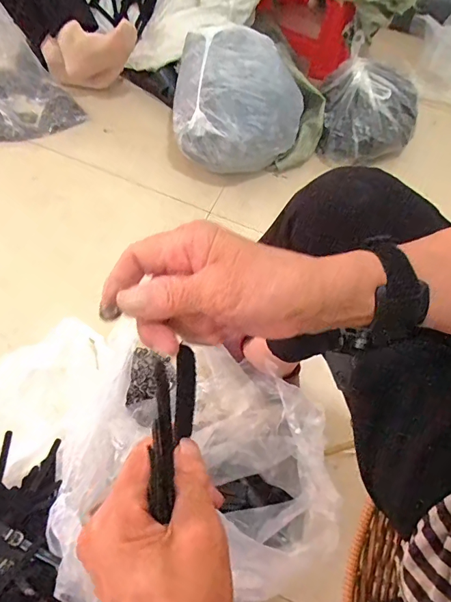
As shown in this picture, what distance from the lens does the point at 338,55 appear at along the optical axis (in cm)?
108.4

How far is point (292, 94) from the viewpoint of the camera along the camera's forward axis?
2.997 ft

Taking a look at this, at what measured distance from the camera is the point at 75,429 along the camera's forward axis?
25.08 inches

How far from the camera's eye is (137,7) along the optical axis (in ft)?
3.664

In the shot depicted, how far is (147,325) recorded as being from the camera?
0.232m

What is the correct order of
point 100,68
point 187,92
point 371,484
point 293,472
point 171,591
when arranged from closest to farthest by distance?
point 171,591 → point 371,484 → point 293,472 → point 187,92 → point 100,68

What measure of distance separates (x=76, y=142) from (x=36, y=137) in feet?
0.301

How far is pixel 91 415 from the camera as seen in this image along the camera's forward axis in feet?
2.069

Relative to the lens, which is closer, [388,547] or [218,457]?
[388,547]

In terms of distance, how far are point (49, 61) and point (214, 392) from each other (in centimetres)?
94.8

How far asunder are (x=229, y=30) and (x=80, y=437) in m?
0.850

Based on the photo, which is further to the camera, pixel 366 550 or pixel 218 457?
pixel 218 457

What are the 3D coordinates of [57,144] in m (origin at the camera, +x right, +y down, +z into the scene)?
(-0.418, -0.388, 1.006)

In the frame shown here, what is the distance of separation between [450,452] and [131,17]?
50.63 inches

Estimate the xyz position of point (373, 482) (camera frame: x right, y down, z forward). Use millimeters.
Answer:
(142, 174, 389)

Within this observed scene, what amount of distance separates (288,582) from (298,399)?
0.228 meters

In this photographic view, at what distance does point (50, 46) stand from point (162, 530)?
3.898 feet

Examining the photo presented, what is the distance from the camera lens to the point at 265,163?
3.105 feet

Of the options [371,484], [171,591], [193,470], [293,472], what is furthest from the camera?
[293,472]

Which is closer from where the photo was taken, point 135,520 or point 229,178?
point 135,520

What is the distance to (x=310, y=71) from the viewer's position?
1207 millimetres

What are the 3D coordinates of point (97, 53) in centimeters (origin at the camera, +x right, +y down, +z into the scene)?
(-30.7, -59.1, 97.0)

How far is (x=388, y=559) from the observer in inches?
15.68
